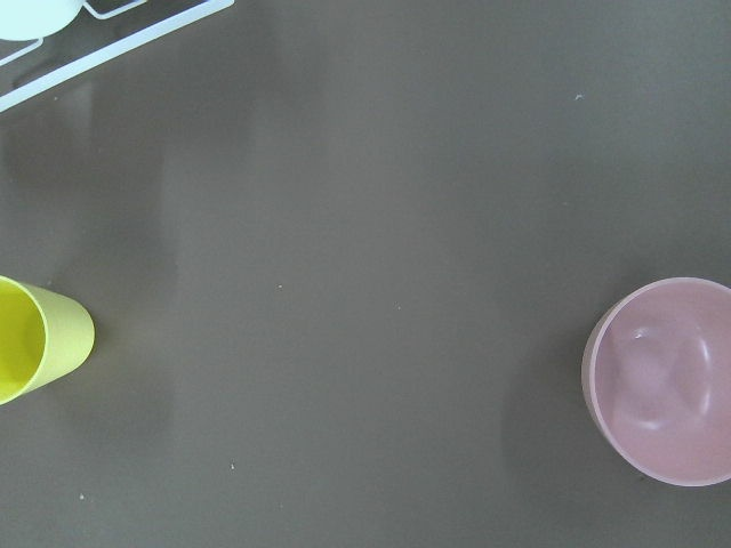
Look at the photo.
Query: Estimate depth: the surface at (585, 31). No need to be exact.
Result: roughly 0.42 m
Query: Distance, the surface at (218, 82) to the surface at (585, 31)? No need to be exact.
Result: roughly 0.29 m
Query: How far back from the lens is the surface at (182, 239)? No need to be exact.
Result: roughly 0.39 m
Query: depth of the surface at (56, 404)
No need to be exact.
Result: roughly 0.38 m
